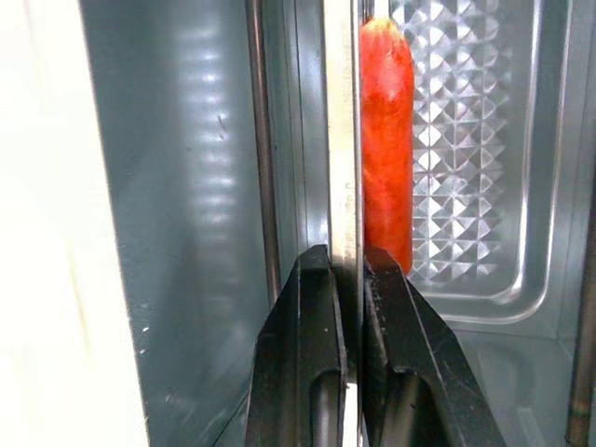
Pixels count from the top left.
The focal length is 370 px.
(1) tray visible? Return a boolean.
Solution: True
